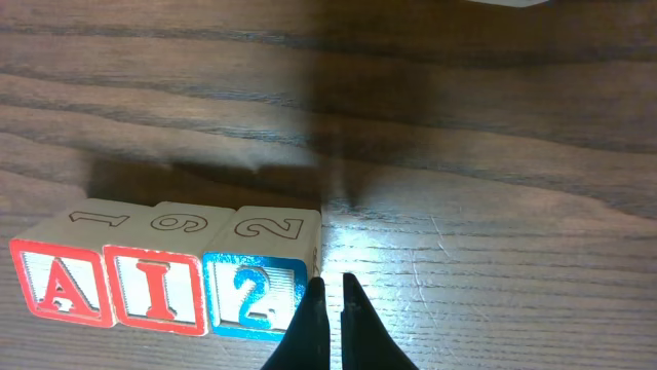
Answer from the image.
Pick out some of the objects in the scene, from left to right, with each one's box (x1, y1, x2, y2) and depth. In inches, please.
wooden alphabet block: [10, 199, 150, 328]; 3.8 in
wooden alphabet block: [104, 202, 235, 335]; 3.7 in
wooden alphabet block: [203, 207, 321, 340]; 3.6 in

